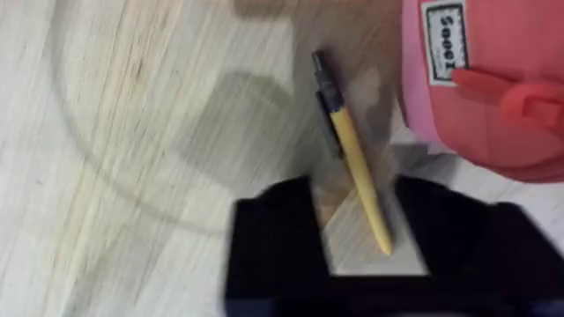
Q1. does the white label at x=444, y=40 sit closer to the lens than the yellow pen at x=354, y=158 does
(Y/N)
A1. Y

Q2. does point x=73, y=107 sit closer to the lens than point x=226, y=216 does
(Y/N)
A2. Y

Q3. does point x=552, y=68 sit closer to the lens than point x=415, y=95 does
(Y/N)
A3. Y

Q4. Please tell me the depth of point x=353, y=49 as seen from the camera. [centimetres] No need to be exact. Tell me briefly.
A4. Measured from the camera, point x=353, y=49 is 17 cm away.

